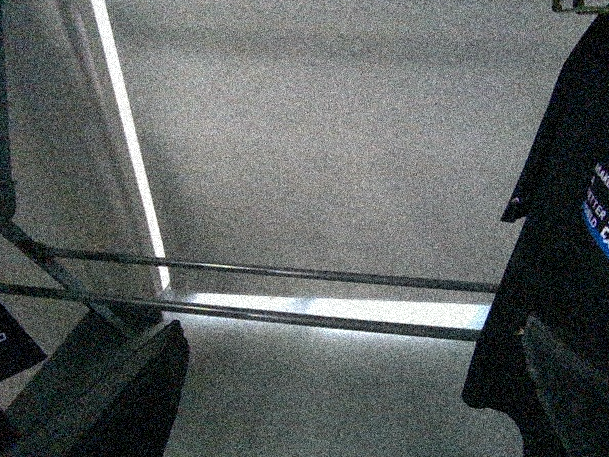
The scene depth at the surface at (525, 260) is 65 cm.
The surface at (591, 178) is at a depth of 56 cm.
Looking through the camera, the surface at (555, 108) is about 59 cm away.
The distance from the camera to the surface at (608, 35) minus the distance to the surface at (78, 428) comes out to 45 cm.
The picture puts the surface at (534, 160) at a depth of 63 cm.
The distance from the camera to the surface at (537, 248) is 63 cm.
